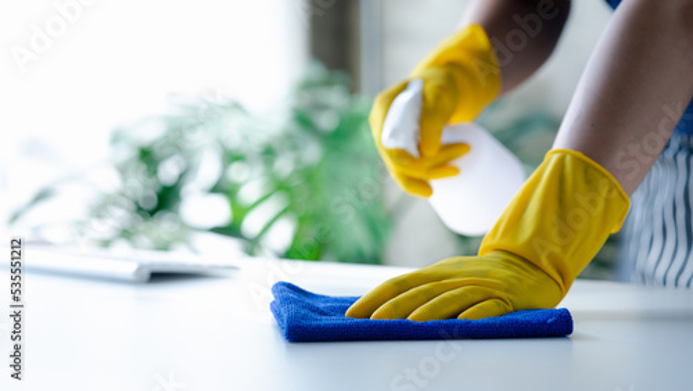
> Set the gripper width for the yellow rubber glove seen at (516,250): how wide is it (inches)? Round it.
4 inches.
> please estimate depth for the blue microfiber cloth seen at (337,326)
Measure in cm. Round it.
83 centimetres.
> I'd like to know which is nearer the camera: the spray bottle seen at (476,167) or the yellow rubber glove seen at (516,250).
The yellow rubber glove.
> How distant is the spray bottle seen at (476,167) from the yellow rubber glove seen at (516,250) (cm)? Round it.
25 centimetres.
